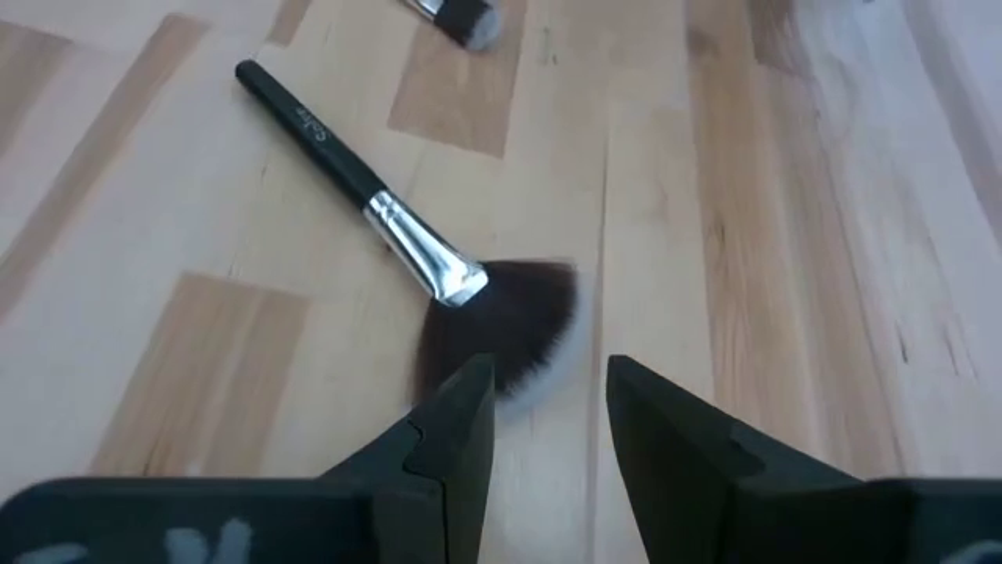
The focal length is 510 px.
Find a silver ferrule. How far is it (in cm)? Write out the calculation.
Pixel: (446, 273)
Endpoints: (365, 208), (474, 295)
Size in pixels = √((474 − 365)² + (295 − 208)²) = 139 px
Actual size ≈ 4.5 cm
Depth = focal length × actual size ÷ size in pixels = 510 × 4.5 ÷ 139 = 16.5 cm
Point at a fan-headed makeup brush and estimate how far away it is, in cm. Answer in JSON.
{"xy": [509, 304], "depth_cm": 16.5}
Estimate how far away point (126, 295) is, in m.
0.141
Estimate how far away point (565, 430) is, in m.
0.157
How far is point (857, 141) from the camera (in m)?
0.267
